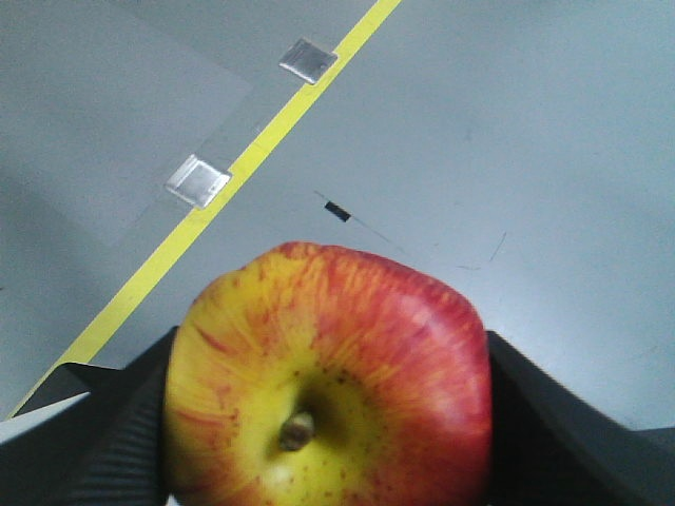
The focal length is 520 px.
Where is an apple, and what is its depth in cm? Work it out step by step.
Location: (329, 371)
Edges: (168, 374), (488, 374)
Apparent size = 488 − 168 = 320 px
Real size ≈ 6.1 cm
Distance from the camera = focal length × real size / apparent size = 520 × 6.1 / 320 = 9.9 cm
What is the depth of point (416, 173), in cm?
125.4
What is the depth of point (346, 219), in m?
1.20
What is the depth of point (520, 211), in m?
1.22
